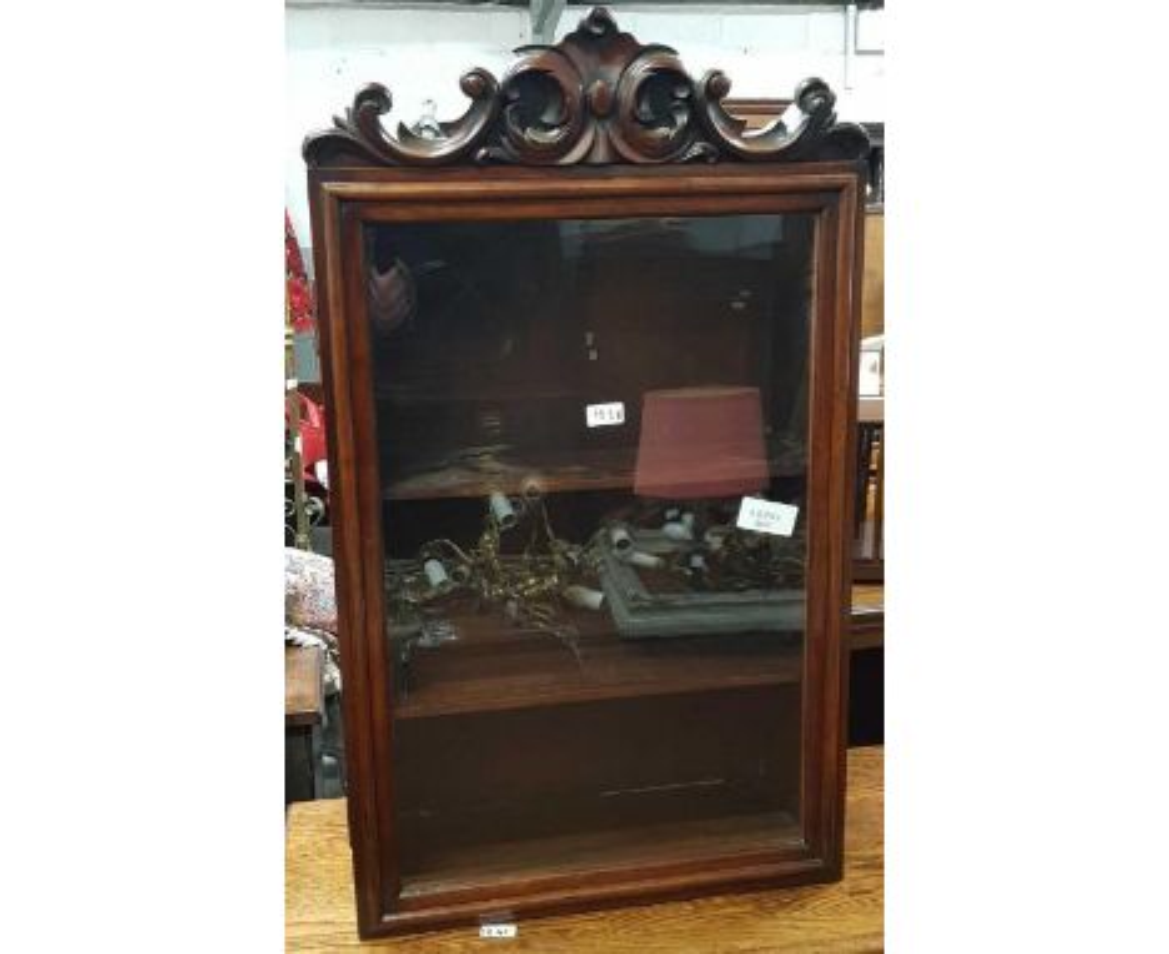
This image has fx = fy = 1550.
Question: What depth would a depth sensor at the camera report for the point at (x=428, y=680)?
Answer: about 1.75 m

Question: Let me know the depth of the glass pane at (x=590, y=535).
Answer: about 1.82 m

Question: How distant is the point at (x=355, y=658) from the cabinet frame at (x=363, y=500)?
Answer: about 0.17 m

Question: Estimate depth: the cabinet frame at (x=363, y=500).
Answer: about 1.60 m

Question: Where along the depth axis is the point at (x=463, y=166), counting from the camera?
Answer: about 1.55 m

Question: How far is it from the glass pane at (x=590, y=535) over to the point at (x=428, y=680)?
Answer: about 0.25 m

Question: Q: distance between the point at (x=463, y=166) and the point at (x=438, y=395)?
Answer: about 0.28 m

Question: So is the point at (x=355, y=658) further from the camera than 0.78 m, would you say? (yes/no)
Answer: yes

